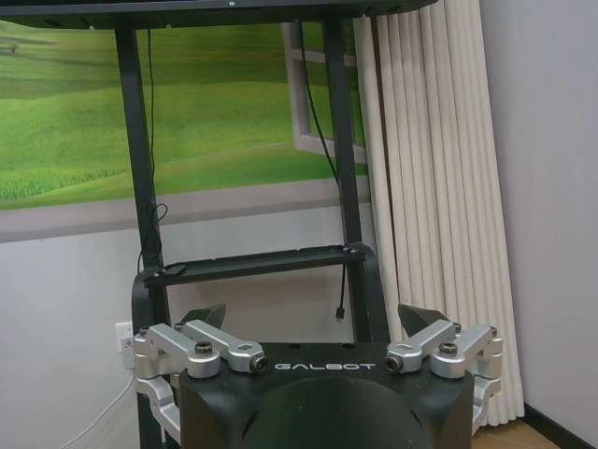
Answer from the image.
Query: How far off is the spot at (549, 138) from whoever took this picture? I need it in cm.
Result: Approx. 88.9 centimeters.
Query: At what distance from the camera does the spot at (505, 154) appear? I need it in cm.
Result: Approx. 102.9 centimeters.
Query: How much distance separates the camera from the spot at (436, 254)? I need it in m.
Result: Approx. 1.007 meters.
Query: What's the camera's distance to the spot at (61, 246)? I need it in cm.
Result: Approx. 99.1 centimeters.
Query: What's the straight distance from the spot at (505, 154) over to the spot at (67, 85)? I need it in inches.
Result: Approx. 48.3 inches.
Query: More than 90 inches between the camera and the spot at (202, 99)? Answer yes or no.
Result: No.
